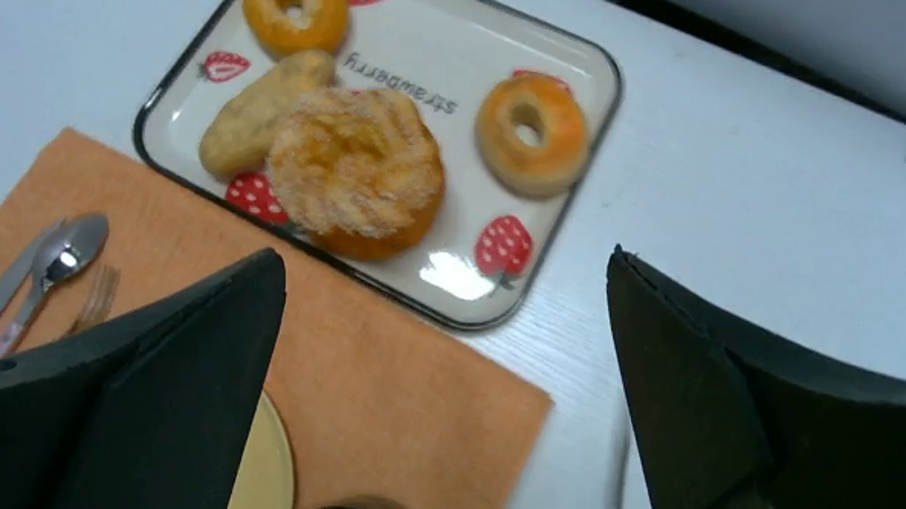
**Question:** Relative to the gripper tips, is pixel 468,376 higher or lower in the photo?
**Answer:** Pixel 468,376 is lower in the photo.

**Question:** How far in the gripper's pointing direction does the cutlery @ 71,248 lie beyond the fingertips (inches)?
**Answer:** It's 6.9 inches.

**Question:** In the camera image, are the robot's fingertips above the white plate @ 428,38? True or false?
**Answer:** False.

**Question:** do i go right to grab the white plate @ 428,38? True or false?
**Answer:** false

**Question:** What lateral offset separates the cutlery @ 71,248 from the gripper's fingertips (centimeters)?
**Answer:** 30.3 centimeters to the left or so.

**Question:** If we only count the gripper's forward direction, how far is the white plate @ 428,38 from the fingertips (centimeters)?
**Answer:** Roughly 34.6 centimeters ahead of the tips.

